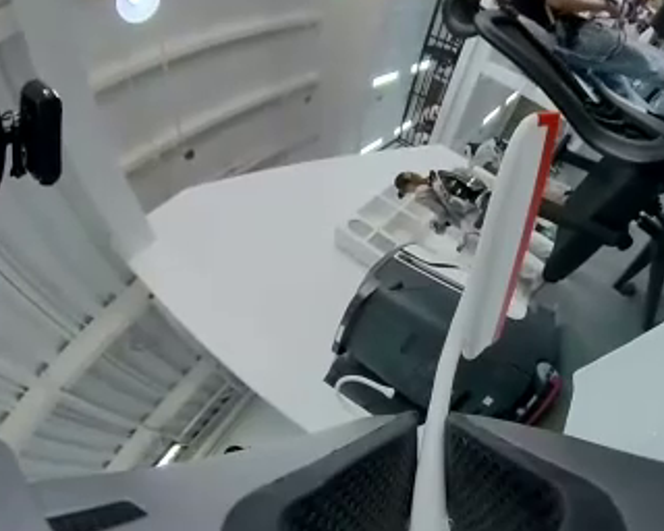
* **3D distance between pixel (x=256, y=252) and pixel (x=235, y=353):** 1.28 meters.
* **proximity winner pixel (x=364, y=210) vs pixel (x=152, y=189):** Pixel (x=364, y=210).
* **camera range to pixel (x=256, y=252):** 2.89 meters.
* **3D dist pixel (x=355, y=202) to pixel (x=434, y=61):** 4.00 meters.
* **camera depth of pixel (x=434, y=61):** 5.19 meters.
